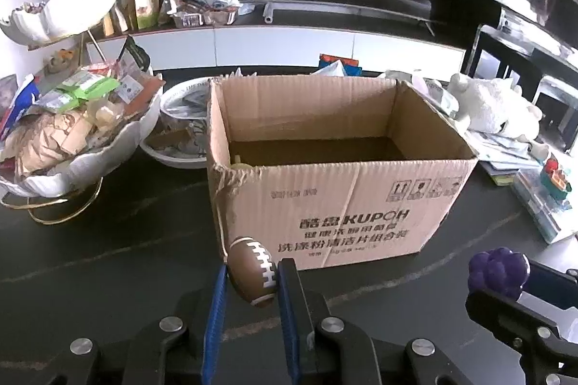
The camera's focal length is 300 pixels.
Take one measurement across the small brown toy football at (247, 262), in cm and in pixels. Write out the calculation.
Physical span ≈ 2.9 cm
Opposite edges: (236, 239), (267, 301)
Apparent span = sqrt((267 - 236)^2 + (301 - 239)^2) = 69 px
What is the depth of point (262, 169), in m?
0.196
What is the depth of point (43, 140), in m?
0.268
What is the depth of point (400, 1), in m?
1.255
